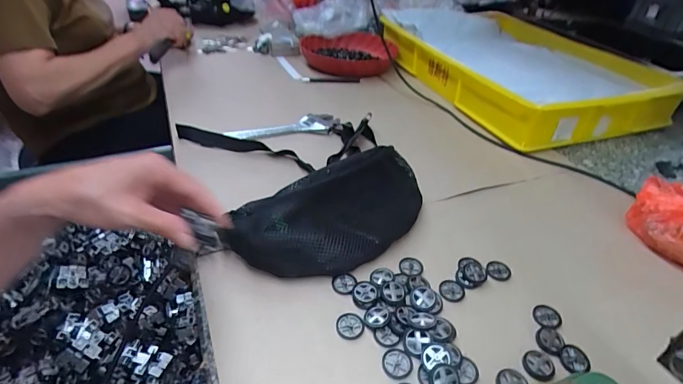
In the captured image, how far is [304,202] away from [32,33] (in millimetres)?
605

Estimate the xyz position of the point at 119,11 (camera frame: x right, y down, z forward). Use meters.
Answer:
(-0.742, -0.603, 1.299)

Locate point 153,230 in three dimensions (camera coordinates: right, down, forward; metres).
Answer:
(-0.153, 0.031, 0.315)

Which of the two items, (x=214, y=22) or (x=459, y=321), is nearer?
(x=459, y=321)

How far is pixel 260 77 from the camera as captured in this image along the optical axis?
94.1cm

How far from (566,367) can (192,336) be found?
1.274ft

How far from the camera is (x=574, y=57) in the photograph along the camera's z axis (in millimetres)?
1025

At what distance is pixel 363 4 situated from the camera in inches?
41.15

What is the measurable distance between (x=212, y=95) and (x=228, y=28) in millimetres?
254

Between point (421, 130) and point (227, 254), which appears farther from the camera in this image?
point (421, 130)

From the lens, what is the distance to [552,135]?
0.670m

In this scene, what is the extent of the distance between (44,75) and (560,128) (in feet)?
2.987

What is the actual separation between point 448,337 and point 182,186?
278mm

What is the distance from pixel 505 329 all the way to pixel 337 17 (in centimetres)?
102.4

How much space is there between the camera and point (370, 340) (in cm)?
37.6

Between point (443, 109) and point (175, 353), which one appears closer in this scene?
point (175, 353)

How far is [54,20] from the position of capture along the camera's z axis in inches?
28.92

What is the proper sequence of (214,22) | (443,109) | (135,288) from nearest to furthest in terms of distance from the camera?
(135,288) → (443,109) → (214,22)

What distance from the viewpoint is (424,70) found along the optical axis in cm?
91.6

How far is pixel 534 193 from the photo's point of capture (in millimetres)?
585

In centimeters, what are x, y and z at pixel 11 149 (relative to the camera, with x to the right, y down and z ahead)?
(-81.3, -10.5, 95.8)

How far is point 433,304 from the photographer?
0.409 m

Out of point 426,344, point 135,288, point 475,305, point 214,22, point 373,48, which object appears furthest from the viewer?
point 214,22
